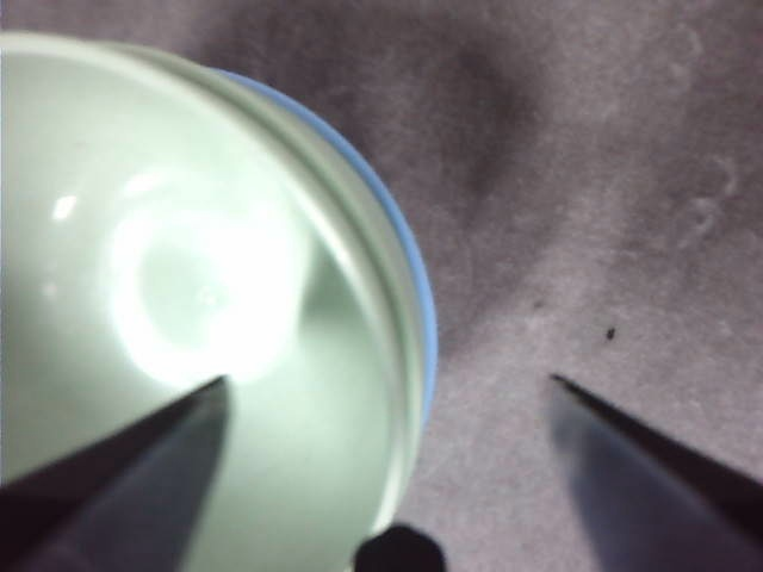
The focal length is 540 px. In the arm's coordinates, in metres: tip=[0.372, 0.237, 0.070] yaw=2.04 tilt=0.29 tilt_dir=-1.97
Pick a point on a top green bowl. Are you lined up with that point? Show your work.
Top green bowl: at (180, 274)
Going straight down, the gripper lands at: (396, 376)
Gap right in the image ≈ -0.073 m
Gap up in the image ≈ 0.022 m
Image right, in the arm's axes = (cos(yaw), sin(yaw)) = (cos(2.04), sin(2.04)) = (-0.452, 0.892)
Image up, in the arm's axes = (-sin(yaw), cos(yaw)) = (-0.892, -0.452)
Move = gap right * image right + gap up * image up = -0.073 * (-0.452, 0.892) + 0.022 * (-0.892, -0.452) = (0.013, -0.075) m
Goal = tip + move = (0.372, 0.237) + (0.013, -0.075) = (0.385, 0.162) m
Length of the move = sqrt(0.013^2 + (-0.075)^2) = 0.076 m
Lined up (within 0.02 m)? 0.076 >= 0.02, so no
